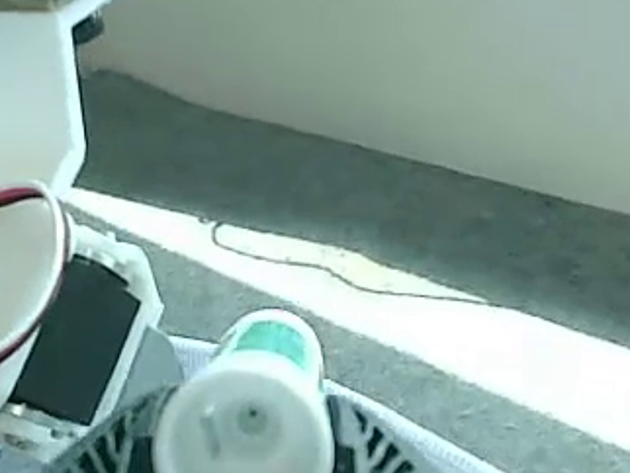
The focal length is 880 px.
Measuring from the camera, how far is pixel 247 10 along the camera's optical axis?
650 millimetres

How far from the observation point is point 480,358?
0.47 m

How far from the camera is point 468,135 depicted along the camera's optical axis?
59.3cm

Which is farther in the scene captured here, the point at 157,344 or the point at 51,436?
the point at 157,344

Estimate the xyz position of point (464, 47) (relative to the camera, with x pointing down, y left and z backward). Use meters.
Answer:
(-0.117, -0.093, -0.554)

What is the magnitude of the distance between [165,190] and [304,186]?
0.350 ft

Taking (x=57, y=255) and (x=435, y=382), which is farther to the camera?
(x=435, y=382)

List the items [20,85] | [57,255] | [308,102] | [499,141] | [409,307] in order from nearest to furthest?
[57,255] → [20,85] → [409,307] → [499,141] → [308,102]

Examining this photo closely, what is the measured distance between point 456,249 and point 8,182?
39.0 centimetres

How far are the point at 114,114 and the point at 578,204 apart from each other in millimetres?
402

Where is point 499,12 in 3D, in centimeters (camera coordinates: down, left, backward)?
(-13.1, -10.8, -52.3)

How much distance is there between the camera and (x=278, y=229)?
23.26 inches

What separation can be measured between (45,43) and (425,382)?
32.4 centimetres

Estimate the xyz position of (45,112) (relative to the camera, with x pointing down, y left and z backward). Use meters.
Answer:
(-0.026, 0.057, -0.187)

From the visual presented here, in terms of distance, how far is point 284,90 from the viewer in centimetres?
67.7

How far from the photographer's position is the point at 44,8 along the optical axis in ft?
0.59

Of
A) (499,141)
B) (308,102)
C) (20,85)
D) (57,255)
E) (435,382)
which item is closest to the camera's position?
(57,255)

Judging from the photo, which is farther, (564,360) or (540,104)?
(540,104)

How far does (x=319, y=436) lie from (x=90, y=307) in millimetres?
89

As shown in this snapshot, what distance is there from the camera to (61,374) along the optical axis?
0.18 m

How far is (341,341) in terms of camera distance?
49.6cm

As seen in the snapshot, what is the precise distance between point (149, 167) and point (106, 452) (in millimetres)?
587

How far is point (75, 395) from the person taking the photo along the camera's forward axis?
0.18m
